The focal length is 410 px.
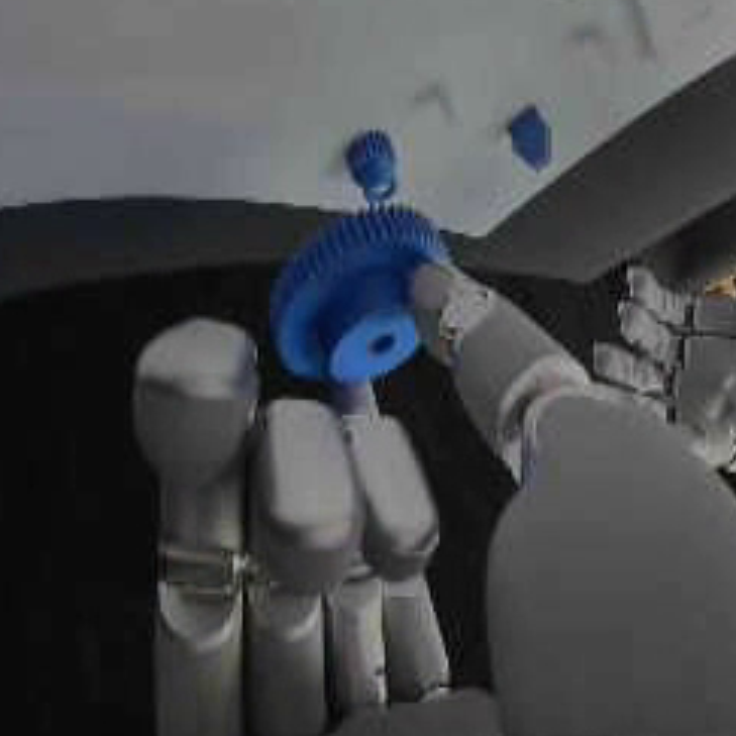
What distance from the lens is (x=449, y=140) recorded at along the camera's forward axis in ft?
0.654

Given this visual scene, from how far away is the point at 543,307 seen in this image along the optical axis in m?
1.245

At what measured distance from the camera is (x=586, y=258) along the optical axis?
502 mm

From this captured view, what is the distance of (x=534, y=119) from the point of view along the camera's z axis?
18.7 cm

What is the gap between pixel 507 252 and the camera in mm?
385

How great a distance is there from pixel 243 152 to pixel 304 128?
25 millimetres

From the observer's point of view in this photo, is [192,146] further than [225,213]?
No

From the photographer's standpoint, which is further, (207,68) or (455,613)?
(455,613)

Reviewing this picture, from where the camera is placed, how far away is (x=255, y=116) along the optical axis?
14.7 cm

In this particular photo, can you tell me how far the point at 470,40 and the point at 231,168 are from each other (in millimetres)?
103

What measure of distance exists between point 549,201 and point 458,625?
666mm

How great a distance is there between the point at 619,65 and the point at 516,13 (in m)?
0.079

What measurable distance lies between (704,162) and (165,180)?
1.477 feet

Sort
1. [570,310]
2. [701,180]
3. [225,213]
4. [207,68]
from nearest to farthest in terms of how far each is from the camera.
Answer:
[207,68] → [225,213] → [701,180] → [570,310]

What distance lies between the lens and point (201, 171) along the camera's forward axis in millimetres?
158

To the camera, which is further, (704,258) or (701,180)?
(704,258)

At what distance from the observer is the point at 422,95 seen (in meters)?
0.166

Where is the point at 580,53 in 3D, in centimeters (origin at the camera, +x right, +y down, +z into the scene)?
(9.2, -12.5, 16.0)

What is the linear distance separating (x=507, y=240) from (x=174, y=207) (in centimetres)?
28.6

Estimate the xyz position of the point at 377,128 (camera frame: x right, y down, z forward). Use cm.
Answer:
(0.1, -8.6, 17.7)

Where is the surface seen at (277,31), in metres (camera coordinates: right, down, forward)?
(-0.032, -0.087, 0.120)

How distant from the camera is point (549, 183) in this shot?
0.923ft

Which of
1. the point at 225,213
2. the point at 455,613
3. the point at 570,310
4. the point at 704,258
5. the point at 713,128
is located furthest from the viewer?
the point at 570,310
